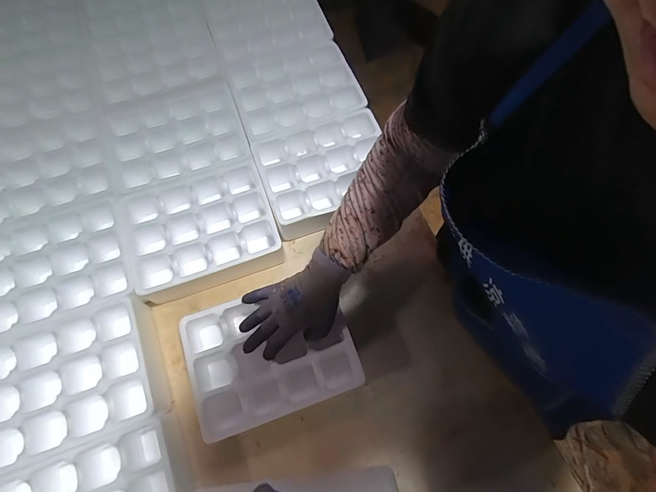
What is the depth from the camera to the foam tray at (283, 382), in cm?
57.9
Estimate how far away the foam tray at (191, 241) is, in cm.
64.2
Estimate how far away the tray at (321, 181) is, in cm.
68.4
